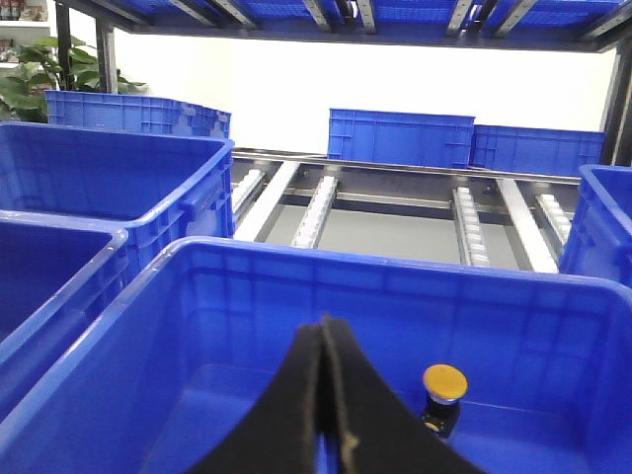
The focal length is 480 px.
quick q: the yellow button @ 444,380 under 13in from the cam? No
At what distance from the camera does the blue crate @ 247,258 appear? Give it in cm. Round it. About 47cm
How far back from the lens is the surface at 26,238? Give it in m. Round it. About 0.51m
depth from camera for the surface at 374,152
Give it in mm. About 1390mm
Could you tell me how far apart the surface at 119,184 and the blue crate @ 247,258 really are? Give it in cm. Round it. About 47cm
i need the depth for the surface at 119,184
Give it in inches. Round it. About 33in
